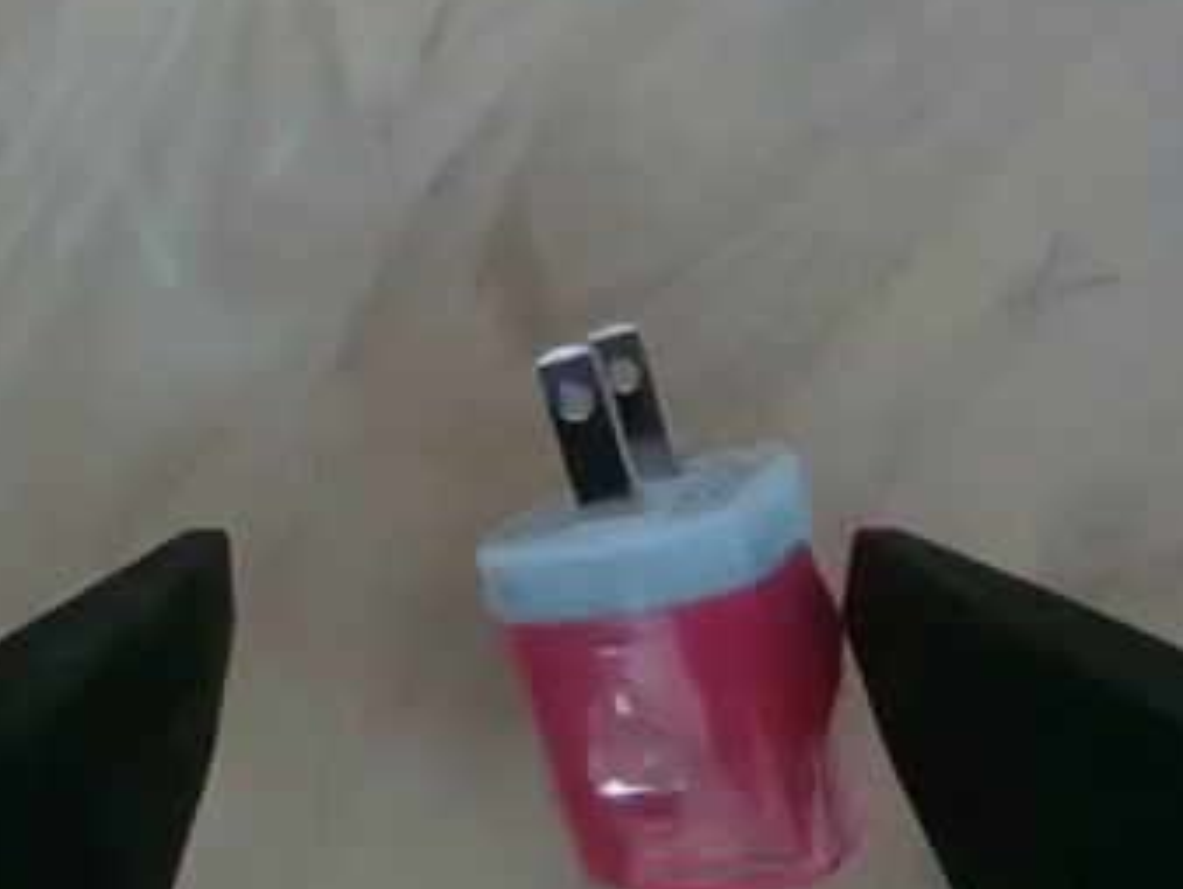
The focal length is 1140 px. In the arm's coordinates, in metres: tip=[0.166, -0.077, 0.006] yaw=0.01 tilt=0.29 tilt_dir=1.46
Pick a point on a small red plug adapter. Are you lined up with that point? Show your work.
Small red plug adapter: pixel (663, 701)
Going straight down, the gripper lands at: (533, 567)
Offset right in the picture: about 0.011 m
Offset up in the picture: about -0.009 m
Picture right, in the arm's axes = (cos(yaw), sin(yaw)) = (cos(0.01), sin(0.01)) = (1.000, 0.010)
Picture up, in the arm's axes = (-sin(yaw), cos(yaw)) = (-0.010, 1.000)
Move = offset right * picture right + offset up * picture up = 0.011 * (1.000, 0.010) + (-0.009) * (-0.010, 1.000) = (0.011, -0.009) m
Target = tip + move = (0.166, -0.077) + (0.011, -0.009) = (0.177, -0.086) m
Distance to move = sqrt(0.011^2 + (-0.009)^2) = 0.014 m
Lined up (within 0.02 m)? 0.014 < 0.02, so yes
